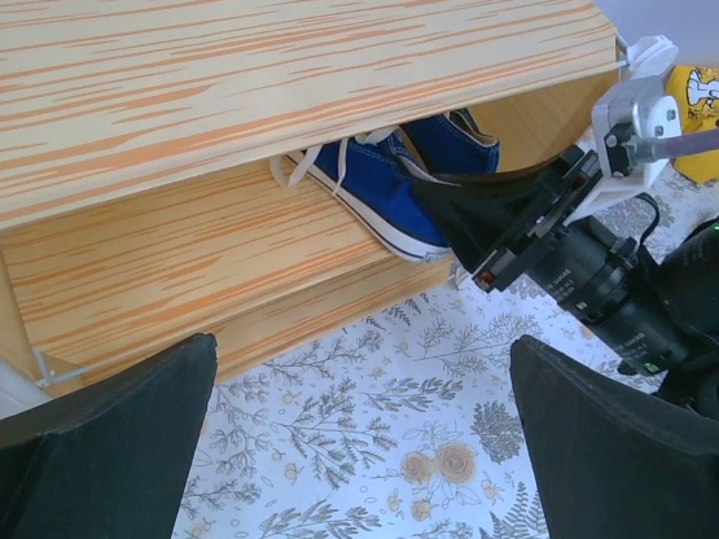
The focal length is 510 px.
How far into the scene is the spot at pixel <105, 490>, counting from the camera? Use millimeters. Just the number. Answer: 93
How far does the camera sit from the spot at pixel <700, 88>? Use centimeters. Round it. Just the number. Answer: 72
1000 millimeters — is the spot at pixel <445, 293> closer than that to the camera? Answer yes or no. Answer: yes
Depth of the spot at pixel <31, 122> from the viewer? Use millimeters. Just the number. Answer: 204
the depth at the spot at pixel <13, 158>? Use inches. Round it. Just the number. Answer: 8
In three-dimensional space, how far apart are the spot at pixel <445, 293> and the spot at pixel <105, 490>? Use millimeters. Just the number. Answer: 511
